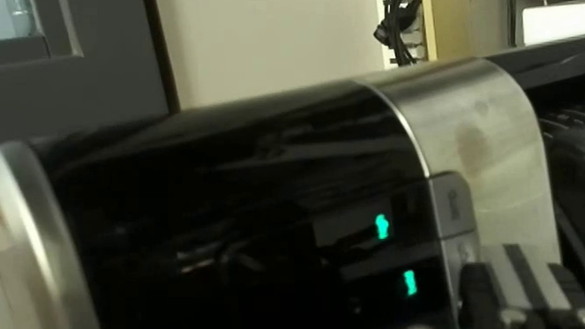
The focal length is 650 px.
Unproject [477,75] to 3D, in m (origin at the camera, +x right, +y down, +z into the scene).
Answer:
(0.054, -0.026, 0.187)

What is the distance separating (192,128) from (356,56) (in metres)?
0.453

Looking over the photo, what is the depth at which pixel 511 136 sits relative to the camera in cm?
17.7

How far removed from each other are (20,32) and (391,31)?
0.287 meters

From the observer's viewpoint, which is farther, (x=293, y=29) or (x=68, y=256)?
(x=293, y=29)

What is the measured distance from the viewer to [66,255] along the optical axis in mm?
129

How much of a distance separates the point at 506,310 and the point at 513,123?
0.072 m

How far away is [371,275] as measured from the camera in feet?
0.500

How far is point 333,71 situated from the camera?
23.00 inches

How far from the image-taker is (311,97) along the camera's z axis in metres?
0.172

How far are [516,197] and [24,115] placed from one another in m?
0.392

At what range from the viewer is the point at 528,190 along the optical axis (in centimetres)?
17.5

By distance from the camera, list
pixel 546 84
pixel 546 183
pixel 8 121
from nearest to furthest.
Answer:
pixel 546 183
pixel 546 84
pixel 8 121

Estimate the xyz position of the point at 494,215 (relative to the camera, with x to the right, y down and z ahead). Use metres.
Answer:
(0.054, 0.014, 0.169)

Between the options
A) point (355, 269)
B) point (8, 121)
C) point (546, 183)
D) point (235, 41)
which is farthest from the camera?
point (235, 41)

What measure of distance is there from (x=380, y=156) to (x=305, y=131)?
2.0cm

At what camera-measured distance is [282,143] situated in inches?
6.20

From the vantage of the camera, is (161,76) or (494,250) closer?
(494,250)

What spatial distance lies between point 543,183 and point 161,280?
108 mm

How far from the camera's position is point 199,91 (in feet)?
1.754

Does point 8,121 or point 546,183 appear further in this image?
point 8,121

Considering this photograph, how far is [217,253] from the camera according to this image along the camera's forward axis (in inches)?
5.52

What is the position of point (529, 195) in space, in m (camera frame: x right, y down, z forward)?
(0.067, 0.008, 0.175)
